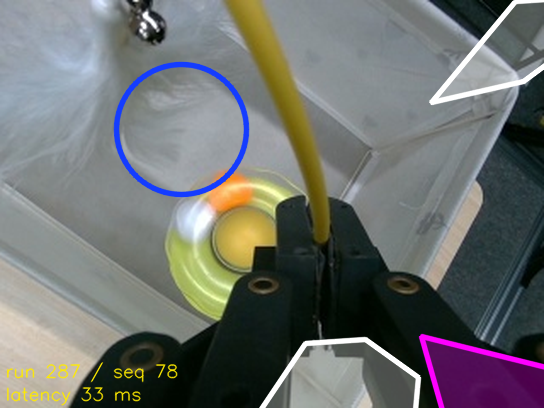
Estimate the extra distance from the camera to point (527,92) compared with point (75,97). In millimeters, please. Roughly 876 mm farther from the camera.
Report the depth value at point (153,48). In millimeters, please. Close to 392 mm.
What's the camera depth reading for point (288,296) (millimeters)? The camera is 70 mm from point (288,296).
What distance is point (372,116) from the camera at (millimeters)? Its depth is about 387 mm.
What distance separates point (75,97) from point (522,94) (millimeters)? approx 1394 mm
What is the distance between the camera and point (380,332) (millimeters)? 71 mm or so.
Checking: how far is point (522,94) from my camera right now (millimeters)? It's 1241 mm away.
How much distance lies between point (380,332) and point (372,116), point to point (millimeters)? That's roughly 348 mm.
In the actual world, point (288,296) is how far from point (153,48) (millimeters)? They're about 391 mm apart.
